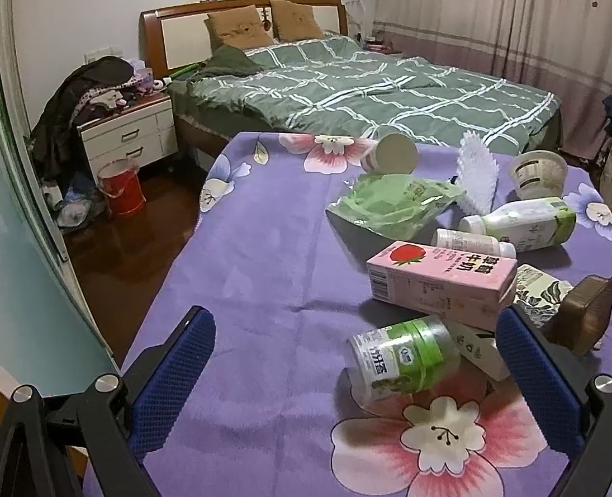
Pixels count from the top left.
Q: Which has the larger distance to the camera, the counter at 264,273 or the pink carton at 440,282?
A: counter
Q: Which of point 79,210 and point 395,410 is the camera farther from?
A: point 79,210
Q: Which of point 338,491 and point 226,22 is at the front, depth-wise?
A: point 338,491
